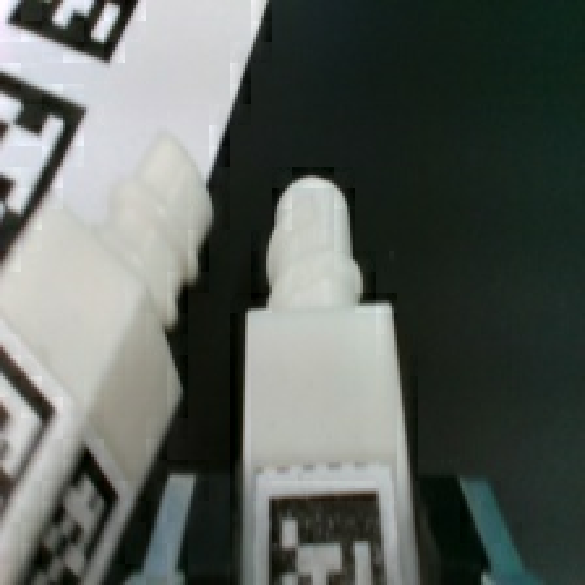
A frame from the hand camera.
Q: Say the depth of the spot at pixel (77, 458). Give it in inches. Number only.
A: 3.3
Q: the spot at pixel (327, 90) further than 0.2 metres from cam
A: no
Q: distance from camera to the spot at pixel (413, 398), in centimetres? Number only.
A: 11.4
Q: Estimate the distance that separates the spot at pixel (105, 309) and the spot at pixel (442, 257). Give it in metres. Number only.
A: 0.095
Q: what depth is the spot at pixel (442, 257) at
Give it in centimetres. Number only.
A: 12.8
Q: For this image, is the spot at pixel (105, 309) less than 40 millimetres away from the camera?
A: no
